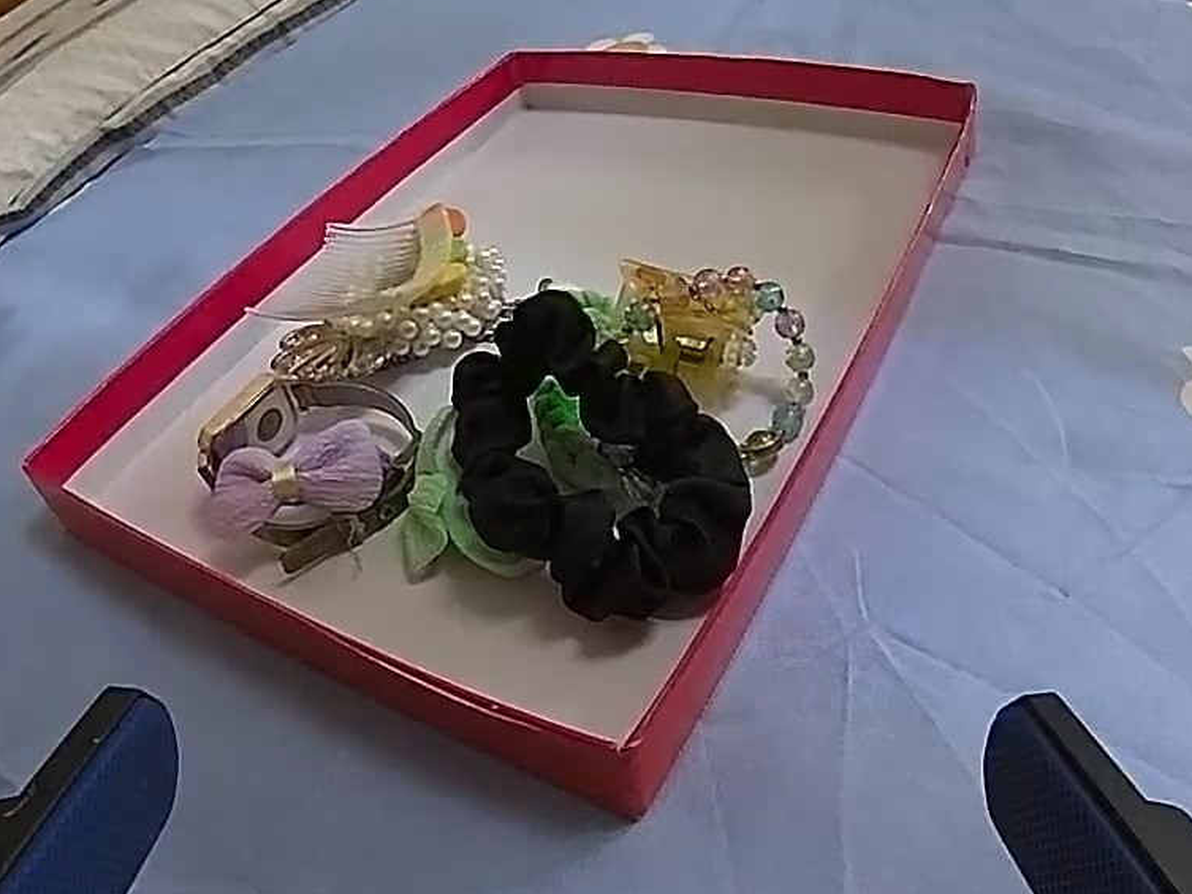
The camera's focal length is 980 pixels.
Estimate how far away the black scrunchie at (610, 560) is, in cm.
22.3
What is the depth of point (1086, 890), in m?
0.082
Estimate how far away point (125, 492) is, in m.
0.286
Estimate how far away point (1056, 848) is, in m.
0.090
